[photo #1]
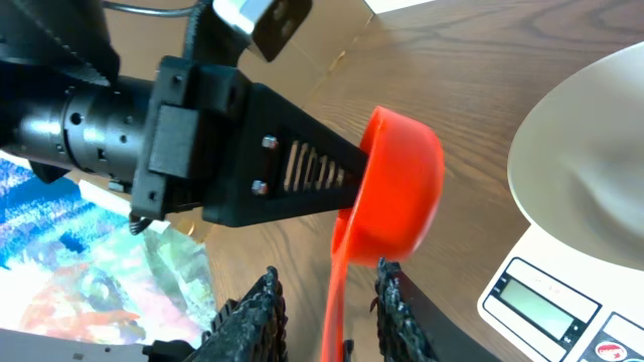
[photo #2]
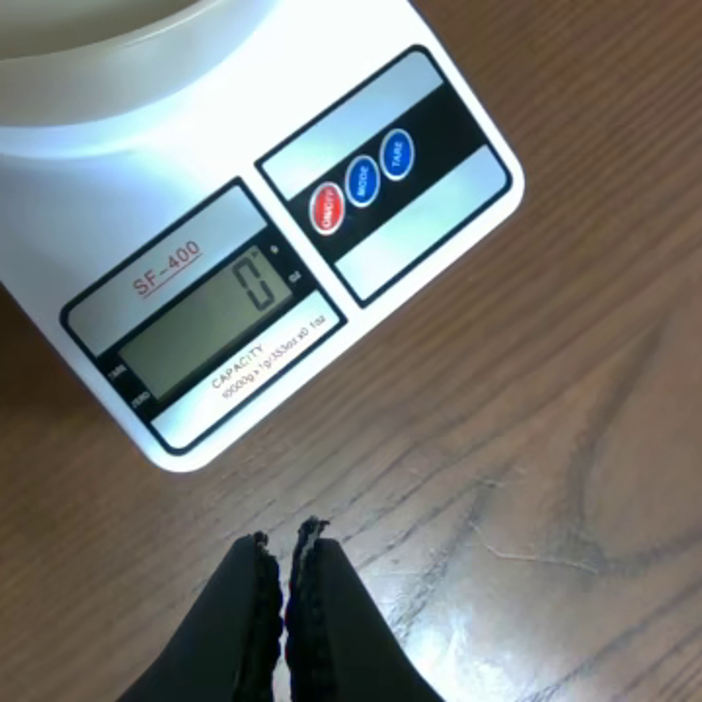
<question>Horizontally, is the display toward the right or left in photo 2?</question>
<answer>Left.</answer>
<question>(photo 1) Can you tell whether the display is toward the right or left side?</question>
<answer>Right.</answer>
